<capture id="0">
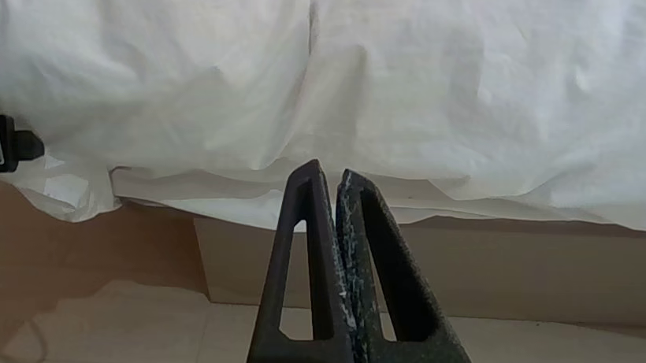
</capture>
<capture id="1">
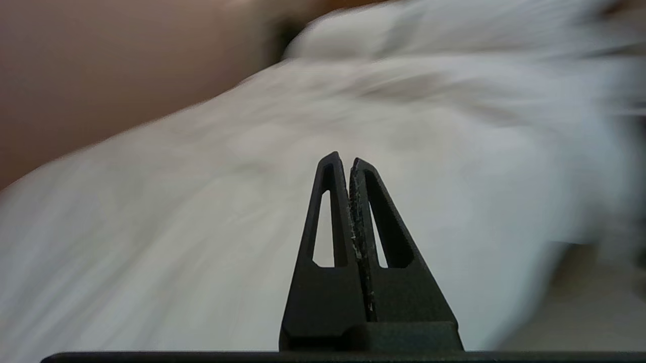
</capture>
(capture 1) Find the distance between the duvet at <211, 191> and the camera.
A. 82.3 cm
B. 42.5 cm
A. 82.3 cm
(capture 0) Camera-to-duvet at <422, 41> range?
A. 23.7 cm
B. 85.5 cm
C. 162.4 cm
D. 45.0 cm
D. 45.0 cm
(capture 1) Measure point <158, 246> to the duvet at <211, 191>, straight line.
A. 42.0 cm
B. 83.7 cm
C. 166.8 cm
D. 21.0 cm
D. 21.0 cm
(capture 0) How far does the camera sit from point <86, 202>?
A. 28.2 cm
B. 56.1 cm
B. 56.1 cm
